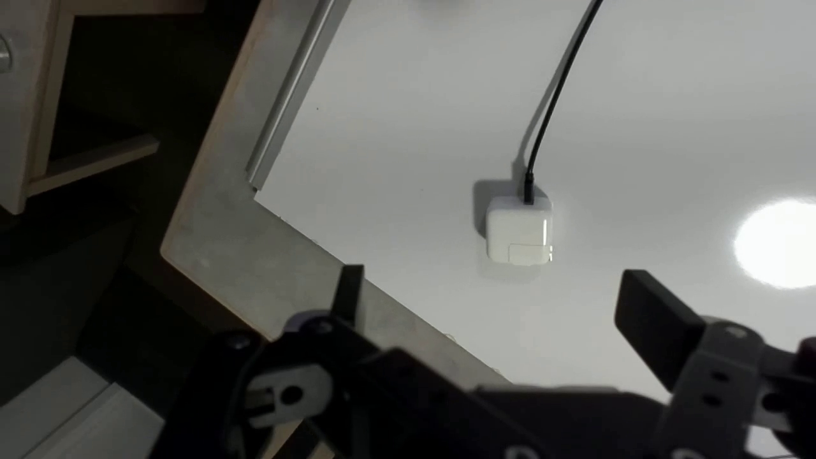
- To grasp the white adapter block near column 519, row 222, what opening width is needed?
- roughly 4.5 centimetres
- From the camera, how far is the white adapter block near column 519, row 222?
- roughly 32.6 centimetres
